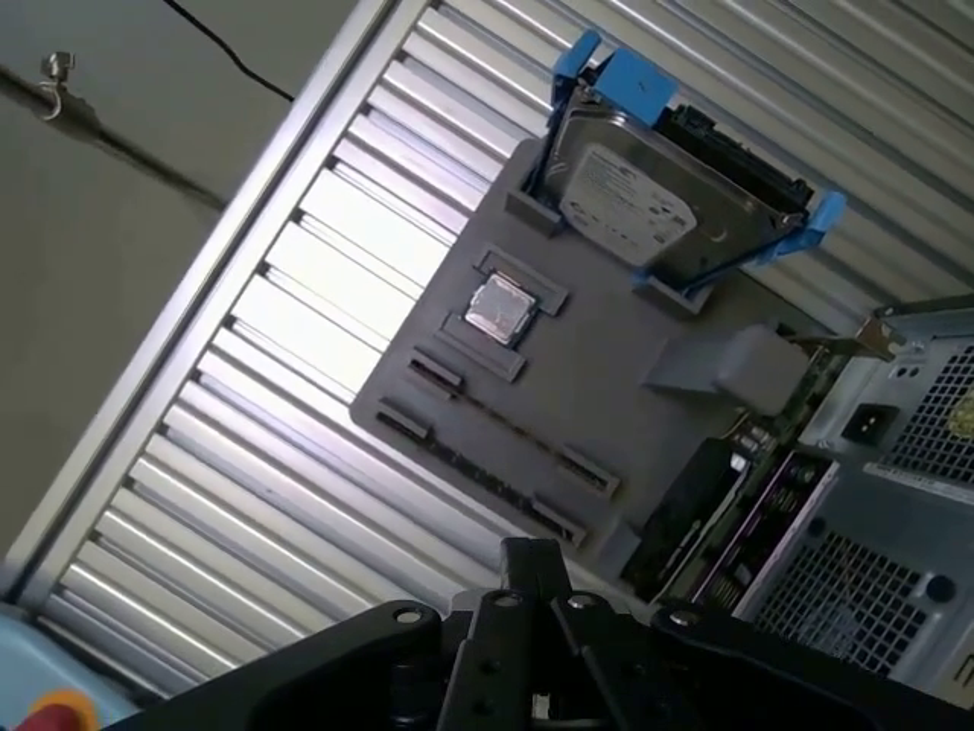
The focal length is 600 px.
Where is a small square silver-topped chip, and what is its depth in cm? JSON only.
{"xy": [502, 308], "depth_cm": 35.4}
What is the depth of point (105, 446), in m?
0.37
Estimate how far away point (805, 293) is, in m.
0.38
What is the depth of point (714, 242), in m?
0.27
